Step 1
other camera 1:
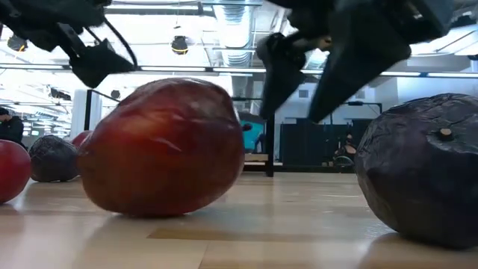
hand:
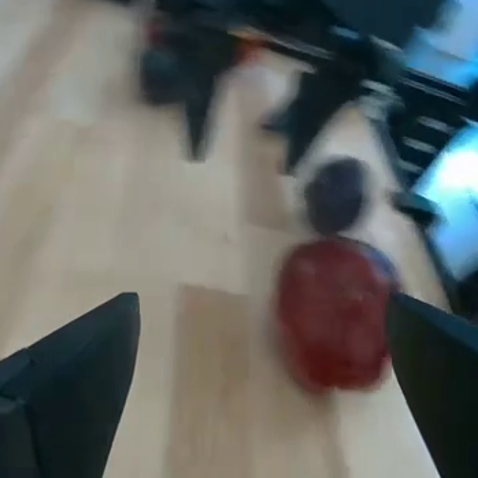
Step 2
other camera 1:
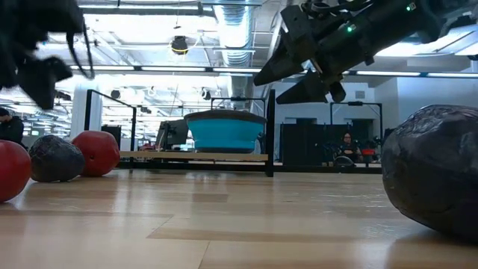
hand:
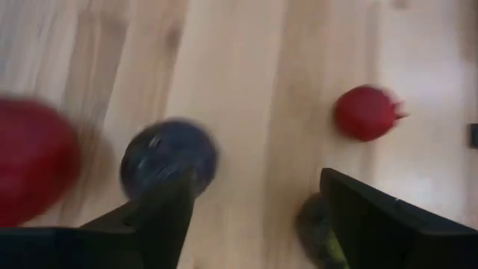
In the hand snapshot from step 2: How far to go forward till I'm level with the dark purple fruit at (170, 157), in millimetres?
~33 millimeters
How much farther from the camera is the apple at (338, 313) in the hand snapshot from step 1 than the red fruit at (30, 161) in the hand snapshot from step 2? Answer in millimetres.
120 millimeters
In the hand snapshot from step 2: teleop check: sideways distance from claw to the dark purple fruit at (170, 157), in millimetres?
51 millimeters left
